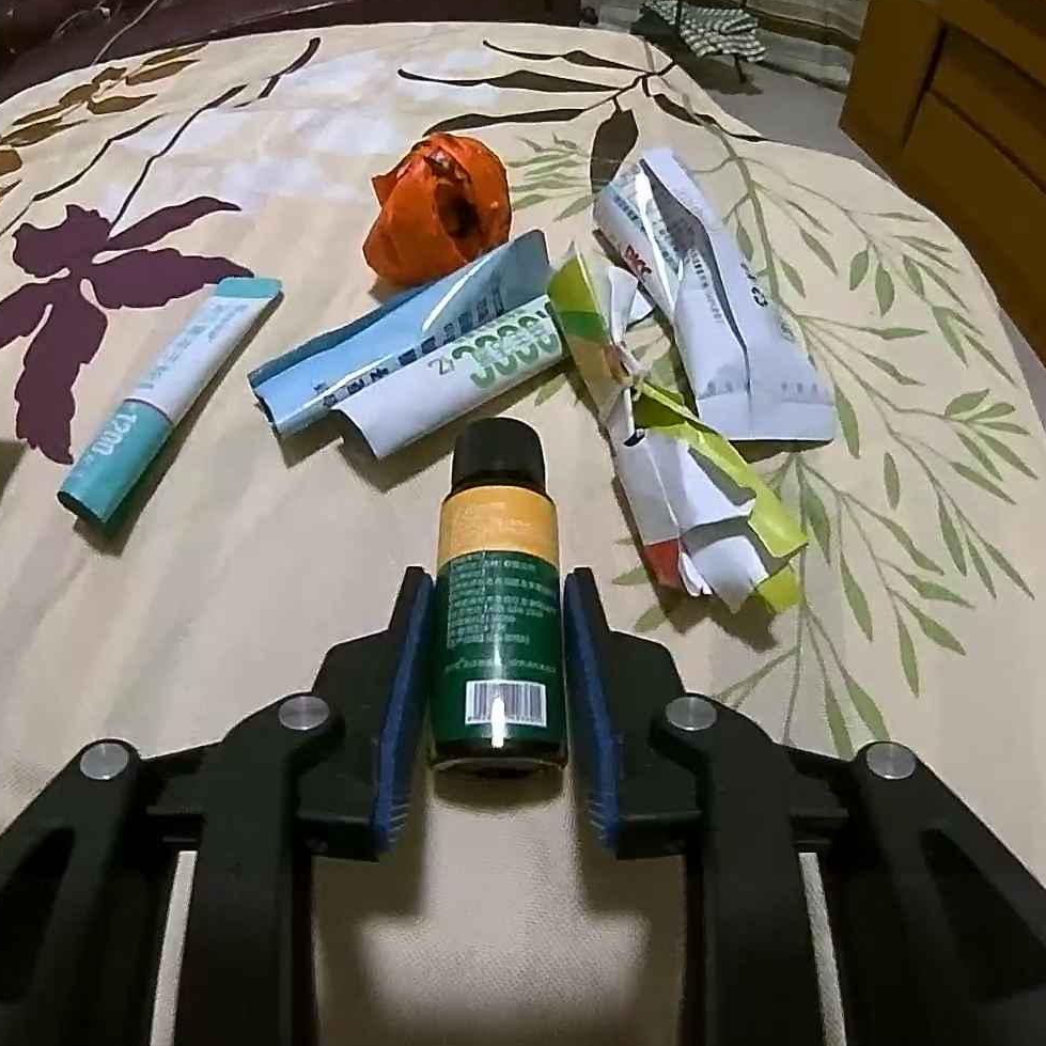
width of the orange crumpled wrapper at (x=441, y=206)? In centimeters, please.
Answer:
4.7 centimeters
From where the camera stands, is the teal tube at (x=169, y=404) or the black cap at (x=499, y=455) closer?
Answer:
the black cap
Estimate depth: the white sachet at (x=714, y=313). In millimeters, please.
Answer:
161 millimeters
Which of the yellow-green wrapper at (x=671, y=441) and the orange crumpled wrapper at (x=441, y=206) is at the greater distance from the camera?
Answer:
the orange crumpled wrapper
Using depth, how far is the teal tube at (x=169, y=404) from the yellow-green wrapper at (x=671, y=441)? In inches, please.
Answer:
4.7 inches
